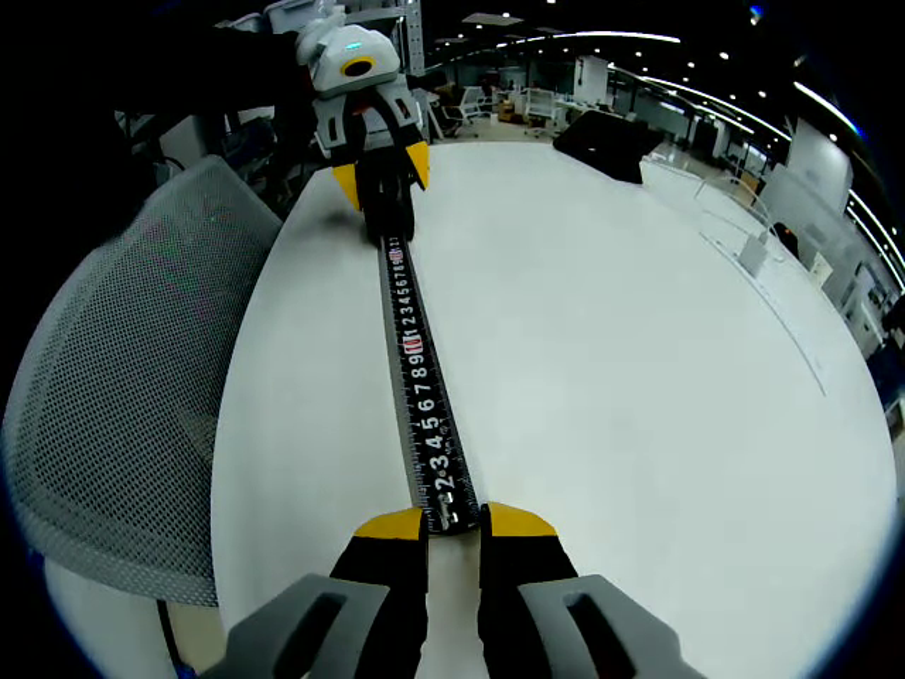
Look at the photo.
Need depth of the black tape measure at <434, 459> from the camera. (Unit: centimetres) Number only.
13.0
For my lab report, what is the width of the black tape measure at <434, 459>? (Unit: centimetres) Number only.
2.5
